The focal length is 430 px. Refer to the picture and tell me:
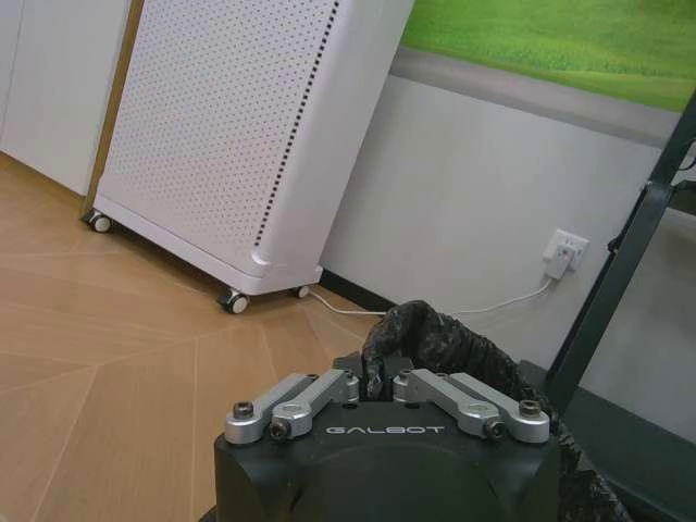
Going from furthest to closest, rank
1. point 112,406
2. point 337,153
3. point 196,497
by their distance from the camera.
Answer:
1. point 337,153
2. point 112,406
3. point 196,497

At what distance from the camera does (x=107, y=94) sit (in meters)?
1.074

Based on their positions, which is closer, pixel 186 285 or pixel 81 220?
pixel 186 285

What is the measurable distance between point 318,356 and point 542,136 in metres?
0.801

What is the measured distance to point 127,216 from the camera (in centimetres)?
108.1

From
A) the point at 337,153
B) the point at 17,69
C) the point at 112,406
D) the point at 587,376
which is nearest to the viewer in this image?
the point at 112,406

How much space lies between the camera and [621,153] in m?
1.039

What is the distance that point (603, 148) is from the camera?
1.055 metres

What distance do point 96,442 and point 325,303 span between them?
797 millimetres

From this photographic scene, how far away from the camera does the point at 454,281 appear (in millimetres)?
1229

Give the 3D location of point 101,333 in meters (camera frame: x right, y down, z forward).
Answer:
(-0.413, 0.108, 0.713)

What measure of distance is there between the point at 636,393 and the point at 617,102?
2.354ft

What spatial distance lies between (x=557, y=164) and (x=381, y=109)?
1.718 ft

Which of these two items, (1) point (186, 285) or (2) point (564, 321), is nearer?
(1) point (186, 285)

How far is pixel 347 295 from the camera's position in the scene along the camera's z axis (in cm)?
136.5

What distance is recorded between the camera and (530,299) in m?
1.144

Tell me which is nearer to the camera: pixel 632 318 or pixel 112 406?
pixel 112 406

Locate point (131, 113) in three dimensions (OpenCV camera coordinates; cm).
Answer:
(-53.9, -38.4, 105.5)

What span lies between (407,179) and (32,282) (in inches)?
37.11

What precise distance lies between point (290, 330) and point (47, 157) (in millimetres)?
846

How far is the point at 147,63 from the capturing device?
102.4 centimetres

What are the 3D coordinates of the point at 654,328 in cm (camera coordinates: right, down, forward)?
(74.3, 14.7, 103.6)

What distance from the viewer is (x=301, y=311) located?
1139mm
